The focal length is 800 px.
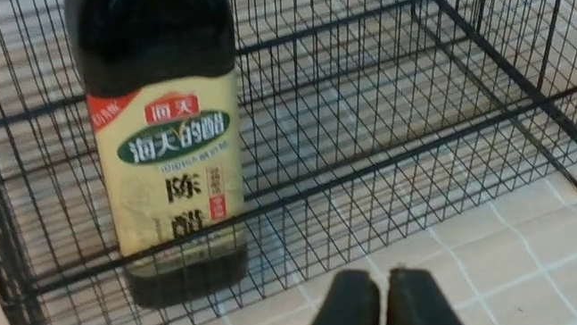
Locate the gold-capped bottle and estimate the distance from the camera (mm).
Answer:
(160, 90), 342 mm

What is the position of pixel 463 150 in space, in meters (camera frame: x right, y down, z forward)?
(0.126, -0.008, 0.572)

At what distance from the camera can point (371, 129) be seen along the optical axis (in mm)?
585

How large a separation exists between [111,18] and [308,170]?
0.856 feet

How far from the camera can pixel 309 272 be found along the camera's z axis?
0.508m

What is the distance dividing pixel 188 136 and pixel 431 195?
9.02 inches

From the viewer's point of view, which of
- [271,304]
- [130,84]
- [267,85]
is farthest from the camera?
[267,85]

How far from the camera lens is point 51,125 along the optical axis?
0.586 m

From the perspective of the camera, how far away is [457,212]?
52.9cm

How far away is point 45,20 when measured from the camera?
635 millimetres

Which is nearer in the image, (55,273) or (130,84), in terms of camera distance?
(130,84)

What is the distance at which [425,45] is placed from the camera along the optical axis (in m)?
0.649

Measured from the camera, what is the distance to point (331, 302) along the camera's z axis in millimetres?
103

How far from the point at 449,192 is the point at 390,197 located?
4.1 cm

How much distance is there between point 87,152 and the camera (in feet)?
1.870

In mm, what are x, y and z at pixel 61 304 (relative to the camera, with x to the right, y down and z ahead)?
(-132, 82, 493)

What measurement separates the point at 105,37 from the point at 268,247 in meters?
0.232
